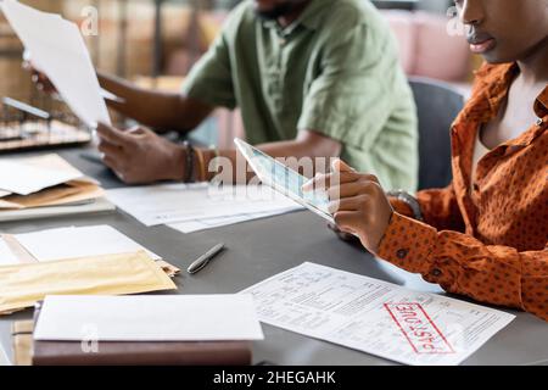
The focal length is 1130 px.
1. What's farther from the viewpoint: the brown leather notebook at (141,351) or the tablet computer at (284,179)?
Looks like the tablet computer.
2. Work out how far the black pen at (205,258) is from the camera's viewpoint. In metres, please.
Estimated at 1.49 m.
3. How far from the black pen at (205,258) is the wristwatch at (408,202) (metres)?
About 0.37 m, straight-line.
4. Depth reading at the wristwatch at (408,202) (metres)?
The camera is 1.71 m from the wristwatch at (408,202).
